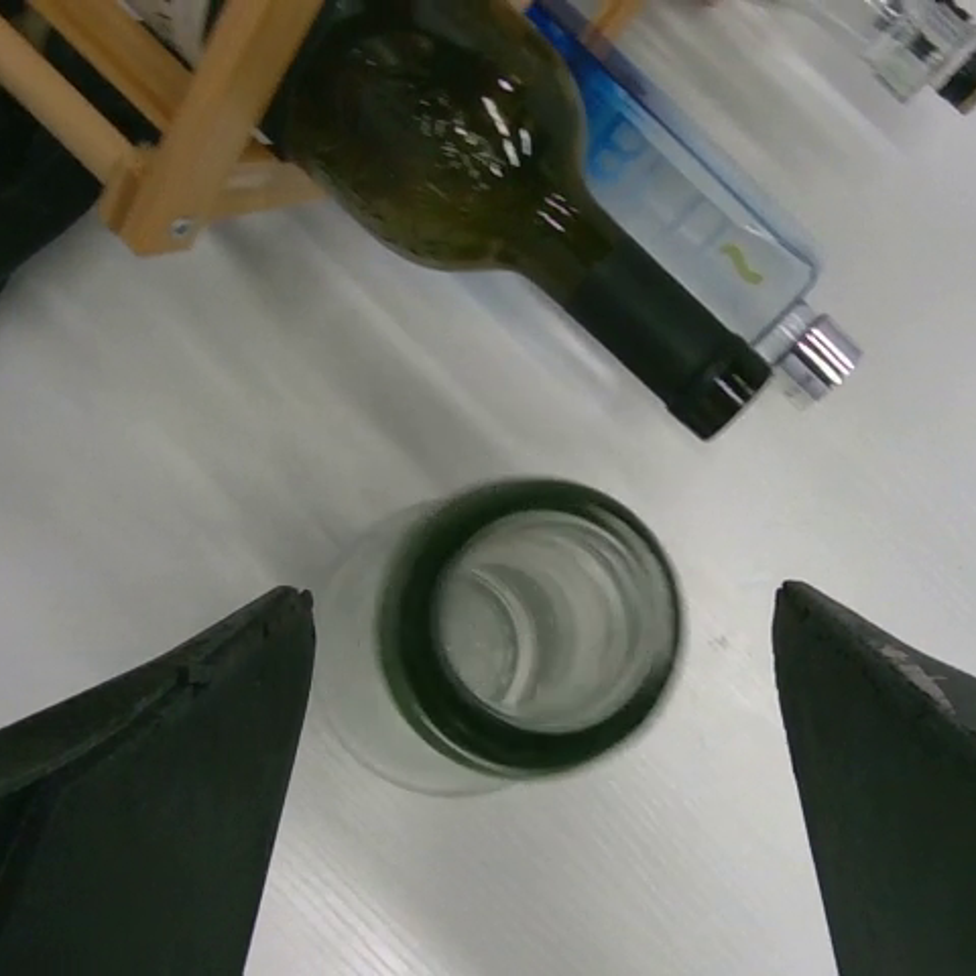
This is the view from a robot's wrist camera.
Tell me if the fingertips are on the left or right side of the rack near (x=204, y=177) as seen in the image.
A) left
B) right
B
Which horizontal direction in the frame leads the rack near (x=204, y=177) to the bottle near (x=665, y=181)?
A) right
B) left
A
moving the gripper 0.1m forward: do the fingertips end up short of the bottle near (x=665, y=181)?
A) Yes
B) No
A
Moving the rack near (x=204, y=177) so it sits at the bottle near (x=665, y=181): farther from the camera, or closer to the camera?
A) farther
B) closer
A
